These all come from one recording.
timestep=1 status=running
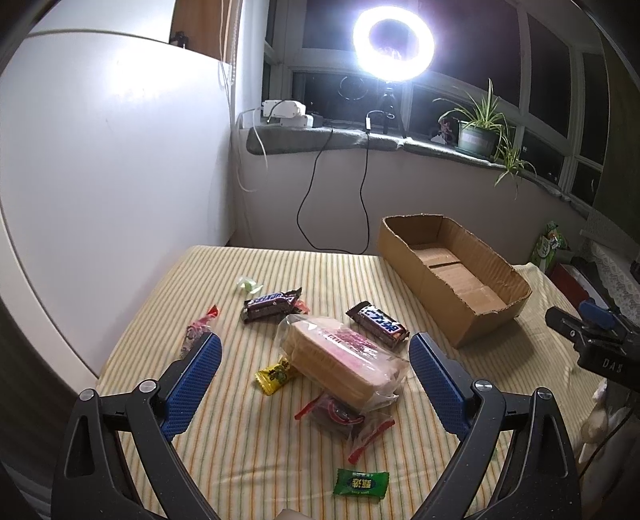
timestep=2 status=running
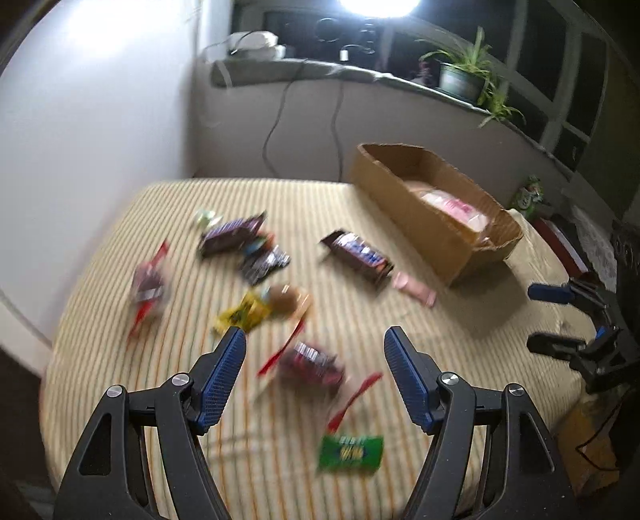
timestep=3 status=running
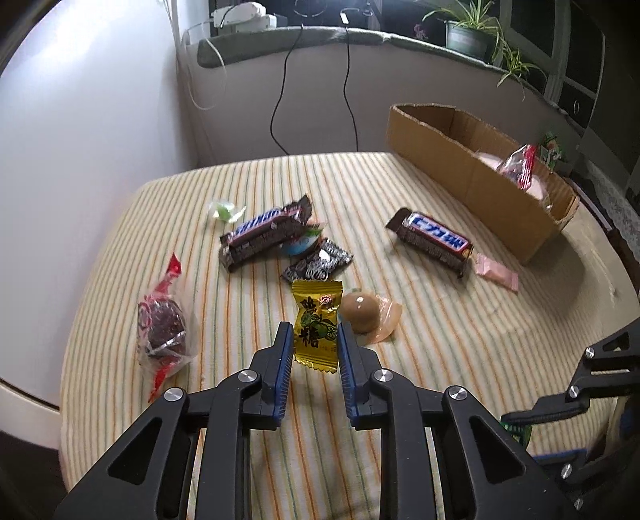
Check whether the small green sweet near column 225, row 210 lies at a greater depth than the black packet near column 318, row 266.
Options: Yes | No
Yes
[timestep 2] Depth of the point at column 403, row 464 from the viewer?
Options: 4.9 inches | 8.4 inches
4.9 inches
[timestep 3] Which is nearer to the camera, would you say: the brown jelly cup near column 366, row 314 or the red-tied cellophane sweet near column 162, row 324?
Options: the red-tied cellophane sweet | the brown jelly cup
the red-tied cellophane sweet
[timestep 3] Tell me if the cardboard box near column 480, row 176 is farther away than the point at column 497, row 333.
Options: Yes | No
Yes
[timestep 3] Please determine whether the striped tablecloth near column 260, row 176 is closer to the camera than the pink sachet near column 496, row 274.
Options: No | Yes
No
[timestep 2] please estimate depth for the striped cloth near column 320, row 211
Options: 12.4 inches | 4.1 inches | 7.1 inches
12.4 inches
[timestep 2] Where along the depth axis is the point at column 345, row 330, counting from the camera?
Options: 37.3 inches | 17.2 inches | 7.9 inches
7.9 inches
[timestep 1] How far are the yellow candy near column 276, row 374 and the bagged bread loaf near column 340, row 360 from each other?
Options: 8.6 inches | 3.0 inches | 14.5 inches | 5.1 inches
3.0 inches
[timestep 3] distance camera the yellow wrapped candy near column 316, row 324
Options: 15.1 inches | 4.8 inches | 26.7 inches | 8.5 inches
4.8 inches
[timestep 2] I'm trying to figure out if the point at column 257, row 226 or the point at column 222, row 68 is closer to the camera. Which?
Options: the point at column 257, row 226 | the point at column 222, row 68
the point at column 257, row 226
